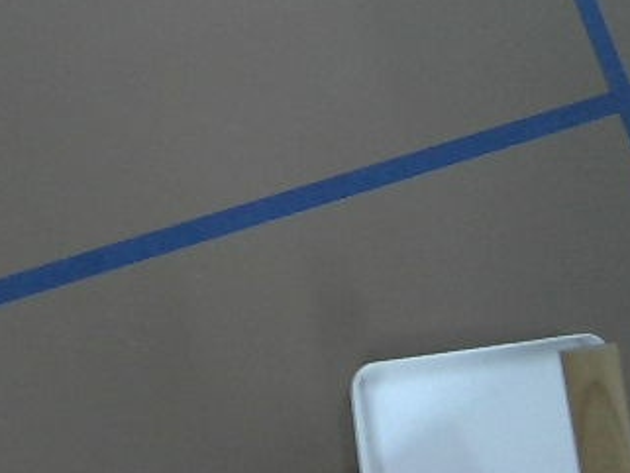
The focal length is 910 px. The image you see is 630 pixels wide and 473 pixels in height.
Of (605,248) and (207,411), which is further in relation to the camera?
(605,248)

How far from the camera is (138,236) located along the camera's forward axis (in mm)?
352

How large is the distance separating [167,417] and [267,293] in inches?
2.36

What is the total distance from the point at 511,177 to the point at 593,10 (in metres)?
0.087

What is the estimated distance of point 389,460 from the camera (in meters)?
0.358

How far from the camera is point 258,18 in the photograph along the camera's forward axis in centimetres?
37.3

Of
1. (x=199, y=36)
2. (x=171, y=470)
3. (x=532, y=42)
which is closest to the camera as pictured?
(x=171, y=470)

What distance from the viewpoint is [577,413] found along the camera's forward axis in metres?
0.240

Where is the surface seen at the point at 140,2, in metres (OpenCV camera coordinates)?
(-0.071, -0.095, 0.365)

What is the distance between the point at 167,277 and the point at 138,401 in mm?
47

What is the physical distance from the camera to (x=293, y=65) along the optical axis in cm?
37.3

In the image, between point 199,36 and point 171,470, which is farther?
point 199,36

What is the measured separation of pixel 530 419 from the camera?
36.9cm

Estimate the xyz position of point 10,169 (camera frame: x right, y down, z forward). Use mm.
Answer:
(-117, -26, 347)

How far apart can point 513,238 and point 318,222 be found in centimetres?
8.1

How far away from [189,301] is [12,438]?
0.265 ft

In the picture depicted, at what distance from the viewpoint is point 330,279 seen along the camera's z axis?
0.364 metres

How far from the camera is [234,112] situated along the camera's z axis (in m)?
0.366

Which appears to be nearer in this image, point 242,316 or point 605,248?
point 242,316

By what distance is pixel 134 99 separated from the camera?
35.9cm

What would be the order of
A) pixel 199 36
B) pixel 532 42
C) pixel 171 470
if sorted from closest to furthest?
pixel 171 470
pixel 199 36
pixel 532 42

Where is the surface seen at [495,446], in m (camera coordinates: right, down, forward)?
(0.070, 0.081, 0.365)

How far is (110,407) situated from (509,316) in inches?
6.33
